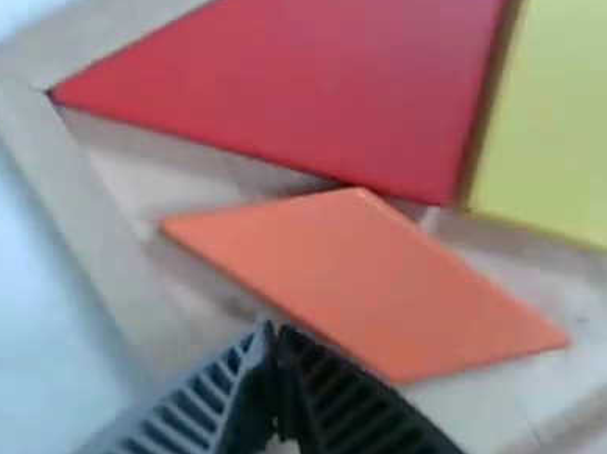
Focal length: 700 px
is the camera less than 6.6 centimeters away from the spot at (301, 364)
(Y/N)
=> N.
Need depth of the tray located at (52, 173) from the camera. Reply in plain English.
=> The tray located at (52, 173) lies at roughly 11.3 centimeters from the camera.
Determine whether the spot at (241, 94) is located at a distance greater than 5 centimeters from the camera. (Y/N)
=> Y.
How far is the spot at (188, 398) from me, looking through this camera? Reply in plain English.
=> From the viewpoint of this photo, the spot at (188, 398) is 10.3 centimeters away.
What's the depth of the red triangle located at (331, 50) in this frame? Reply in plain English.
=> In camera coordinates, the red triangle located at (331, 50) has a depth of 11.8 centimeters.
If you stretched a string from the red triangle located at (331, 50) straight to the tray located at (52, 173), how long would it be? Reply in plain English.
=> The distance of the red triangle located at (331, 50) from the tray located at (52, 173) is about 5.0 centimeters.
